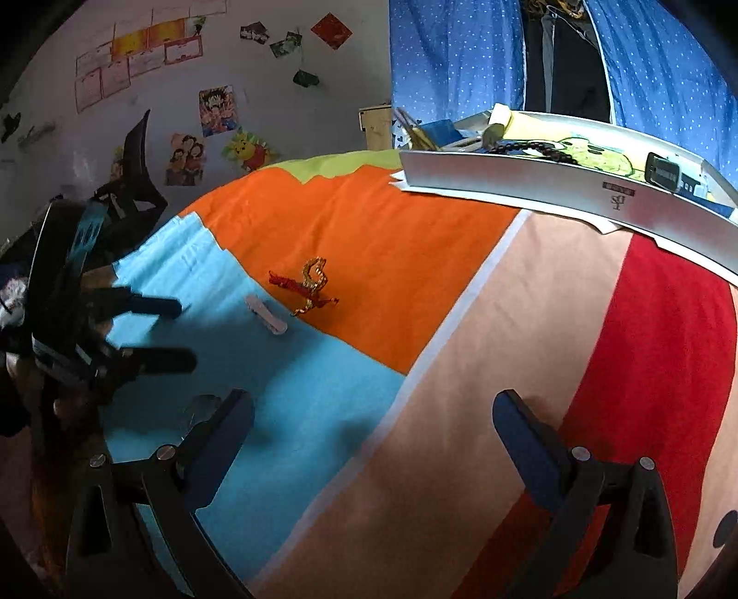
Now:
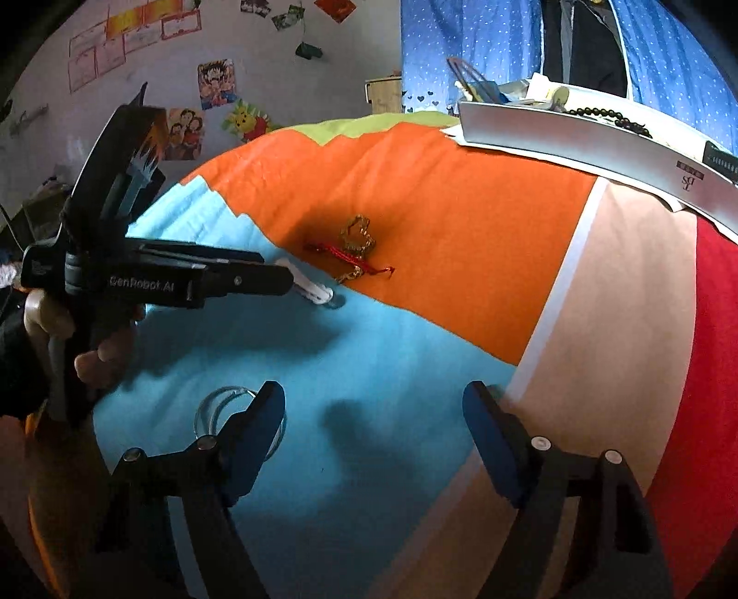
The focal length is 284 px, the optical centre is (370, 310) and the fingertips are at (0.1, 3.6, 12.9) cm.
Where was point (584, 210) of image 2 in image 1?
[497, 245]
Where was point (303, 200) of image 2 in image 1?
[276, 240]
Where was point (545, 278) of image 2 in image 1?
[447, 308]
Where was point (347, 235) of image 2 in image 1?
[306, 273]
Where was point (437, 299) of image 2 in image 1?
[364, 330]
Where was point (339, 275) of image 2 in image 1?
[295, 308]
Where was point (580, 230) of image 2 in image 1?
[489, 264]
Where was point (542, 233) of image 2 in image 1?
[455, 269]
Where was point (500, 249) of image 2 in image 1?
[418, 285]
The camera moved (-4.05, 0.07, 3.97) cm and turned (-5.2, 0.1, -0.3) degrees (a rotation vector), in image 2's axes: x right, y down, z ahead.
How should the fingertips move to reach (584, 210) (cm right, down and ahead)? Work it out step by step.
Match in image 1: (497, 245)
Lens distortion: too large to triangulate
Estimated depth ≈ 12.2 cm
Right of the camera ≈ 12.4 cm
Down from the camera ≈ -5.8 cm
From the fingertips = (right, down, depth) - fingertips = (12.4, -5.8, 12.2) - (0.1, 3.6, 12.9) = (12.3, -9.4, -0.7) cm
Between the fingers? no
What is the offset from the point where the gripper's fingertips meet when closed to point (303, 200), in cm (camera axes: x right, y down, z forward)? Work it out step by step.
Match in image 1: (276, 240)
Lens distortion: small
Without the rotation = (276, 240) rotated by (5.2, -0.1, 0.3) degrees = (273, 211)
Parallax in x = 273 - 303 = -30 px
Pixels from centre = 273 - 370 = -97 px
Depth = (focal length × move right - pixels from centre × move ahead) / parallax = (284 × (-4.05) - (-97) × 3.97) / (-30) = (-1150.2 - (-385.09)) / (-30) = -765.11 / (-30) = 25.5 cm
Right of the camera ≈ -6.5 cm
Down from the camera ≈ -10.7 cm
From the fingertips = (right, down, depth) - fingertips = (-6.5, -10.7, 25.5) - (0.1, 3.6, 12.9) = (-6.6, -14.3, 12.6) cm
Between the fingers? no
